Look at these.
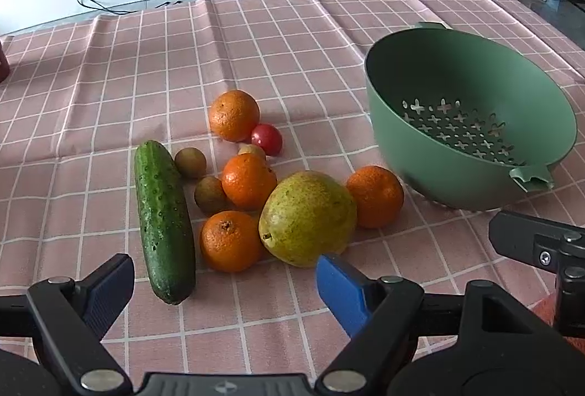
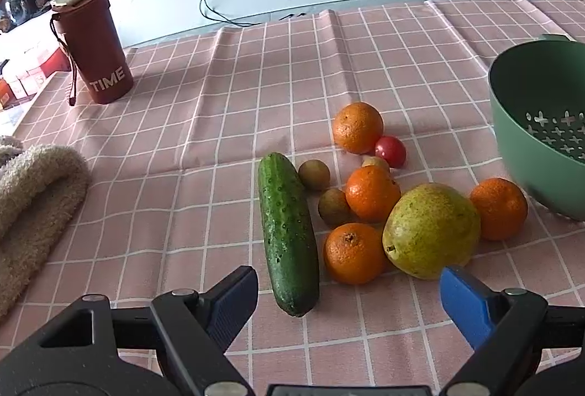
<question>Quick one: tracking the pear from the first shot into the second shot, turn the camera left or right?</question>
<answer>Right</answer>
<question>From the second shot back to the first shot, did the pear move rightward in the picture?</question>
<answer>No</answer>
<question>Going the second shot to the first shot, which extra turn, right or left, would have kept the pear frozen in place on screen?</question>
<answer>Left</answer>
